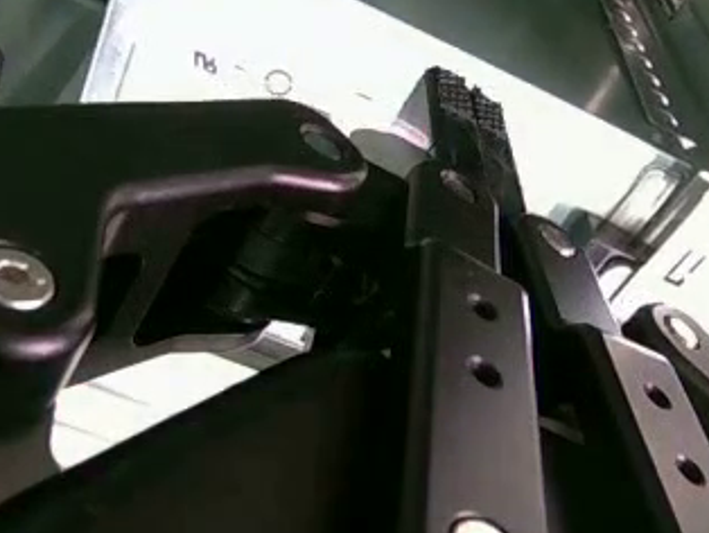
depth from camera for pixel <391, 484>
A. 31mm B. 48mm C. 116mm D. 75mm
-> D. 75mm
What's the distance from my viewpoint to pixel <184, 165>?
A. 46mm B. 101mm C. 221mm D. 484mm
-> B. 101mm
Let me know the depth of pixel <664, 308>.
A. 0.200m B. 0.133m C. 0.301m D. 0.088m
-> B. 0.133m
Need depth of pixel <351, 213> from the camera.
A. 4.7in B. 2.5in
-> A. 4.7in
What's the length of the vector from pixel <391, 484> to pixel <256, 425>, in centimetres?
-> 1.4cm.
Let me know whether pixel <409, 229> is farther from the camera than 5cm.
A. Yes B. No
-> A. Yes
